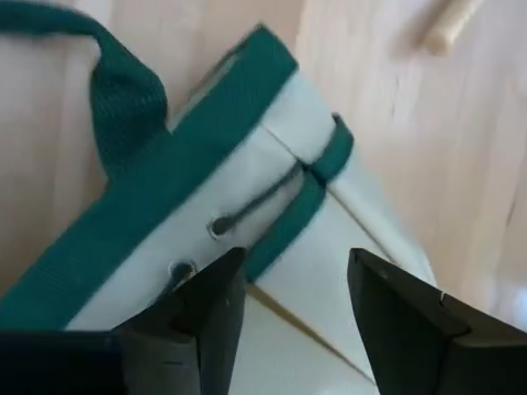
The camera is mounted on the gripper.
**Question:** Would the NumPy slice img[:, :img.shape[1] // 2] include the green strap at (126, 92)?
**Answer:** Yes

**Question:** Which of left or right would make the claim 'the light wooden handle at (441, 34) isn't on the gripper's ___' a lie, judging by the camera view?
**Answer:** Right

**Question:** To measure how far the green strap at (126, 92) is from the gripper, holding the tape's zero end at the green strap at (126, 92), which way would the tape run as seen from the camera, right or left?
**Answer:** Right

